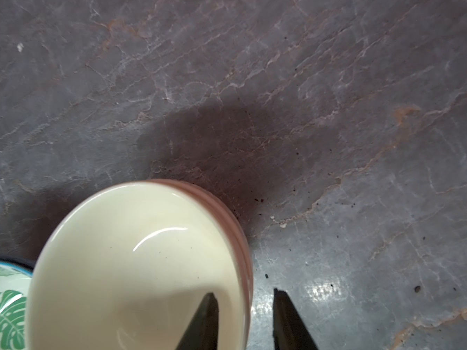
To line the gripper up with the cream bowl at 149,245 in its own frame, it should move 66 millimetres left and 28 millimetres down.
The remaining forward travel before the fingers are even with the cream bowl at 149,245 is 63 millimetres.
